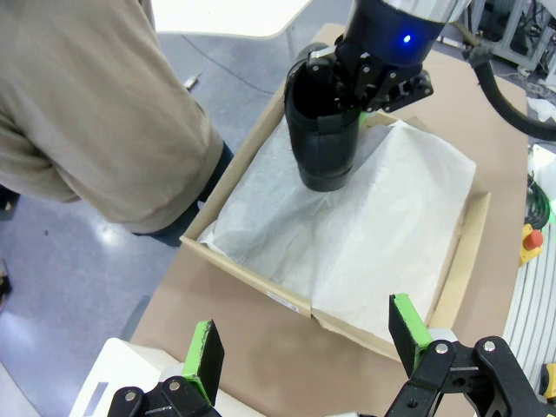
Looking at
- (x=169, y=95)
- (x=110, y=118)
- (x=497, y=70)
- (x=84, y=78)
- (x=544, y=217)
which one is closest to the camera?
(x=84, y=78)

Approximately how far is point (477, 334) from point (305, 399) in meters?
0.307

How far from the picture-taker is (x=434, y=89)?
646mm

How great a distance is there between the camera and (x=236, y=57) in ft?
6.635

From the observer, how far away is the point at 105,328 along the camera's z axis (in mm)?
1497

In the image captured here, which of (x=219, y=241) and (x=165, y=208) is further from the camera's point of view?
(x=165, y=208)

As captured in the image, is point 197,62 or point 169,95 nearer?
point 169,95

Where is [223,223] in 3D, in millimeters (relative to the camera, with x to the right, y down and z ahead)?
(-83, 15, 471)

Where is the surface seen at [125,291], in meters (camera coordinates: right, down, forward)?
(-0.842, 0.429, 1.563)

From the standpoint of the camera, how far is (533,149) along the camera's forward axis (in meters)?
0.674

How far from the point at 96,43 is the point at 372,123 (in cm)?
45.5

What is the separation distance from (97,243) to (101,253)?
73mm

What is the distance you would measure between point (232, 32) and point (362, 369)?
35.57 inches

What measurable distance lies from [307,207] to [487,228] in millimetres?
351

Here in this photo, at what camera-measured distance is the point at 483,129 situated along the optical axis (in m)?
0.588

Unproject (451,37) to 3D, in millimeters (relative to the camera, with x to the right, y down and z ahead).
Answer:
(1317, -1341, 1896)

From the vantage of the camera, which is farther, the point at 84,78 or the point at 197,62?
the point at 197,62

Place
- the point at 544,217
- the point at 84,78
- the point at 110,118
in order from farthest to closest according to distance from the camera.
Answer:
the point at 544,217 > the point at 110,118 > the point at 84,78

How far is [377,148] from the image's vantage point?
18.77 inches

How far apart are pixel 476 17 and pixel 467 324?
2201 millimetres

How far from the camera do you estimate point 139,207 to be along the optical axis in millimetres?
578

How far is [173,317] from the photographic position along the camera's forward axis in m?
0.516

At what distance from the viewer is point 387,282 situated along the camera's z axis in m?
0.423
